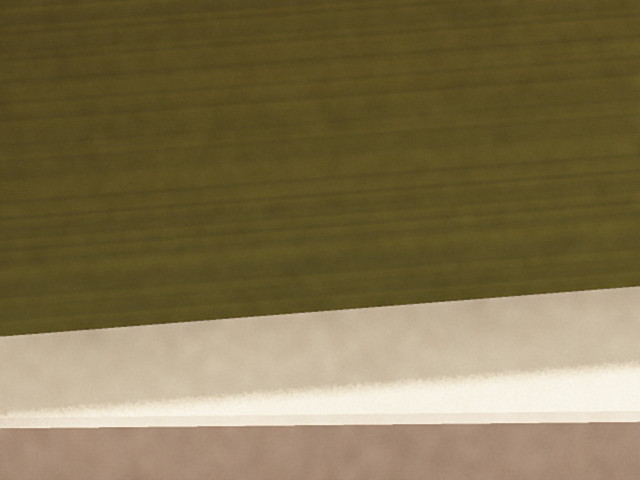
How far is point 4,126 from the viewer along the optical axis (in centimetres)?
37.9

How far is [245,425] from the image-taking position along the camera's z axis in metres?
0.35

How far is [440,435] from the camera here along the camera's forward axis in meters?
0.35

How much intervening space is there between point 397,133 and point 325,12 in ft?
0.13

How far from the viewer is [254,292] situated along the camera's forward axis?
0.40 m

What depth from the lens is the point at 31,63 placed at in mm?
373

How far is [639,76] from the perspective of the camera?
385 millimetres

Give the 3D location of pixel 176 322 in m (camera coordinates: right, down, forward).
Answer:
(-0.043, 0.025, 0.405)

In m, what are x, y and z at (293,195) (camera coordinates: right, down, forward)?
(-0.008, -0.013, 0.392)

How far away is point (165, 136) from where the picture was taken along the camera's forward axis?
1.258 ft

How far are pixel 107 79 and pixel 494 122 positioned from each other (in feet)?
0.36

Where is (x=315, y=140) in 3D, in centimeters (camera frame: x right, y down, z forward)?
(-0.1, -2.8, 38.7)

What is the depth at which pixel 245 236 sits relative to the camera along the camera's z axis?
39.6 cm

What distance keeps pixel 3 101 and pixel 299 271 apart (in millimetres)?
98

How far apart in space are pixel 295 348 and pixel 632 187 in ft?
0.36

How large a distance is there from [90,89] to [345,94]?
0.234ft

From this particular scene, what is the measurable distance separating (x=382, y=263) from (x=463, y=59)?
6.5cm

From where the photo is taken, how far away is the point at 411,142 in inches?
15.30

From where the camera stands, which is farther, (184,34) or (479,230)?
(479,230)
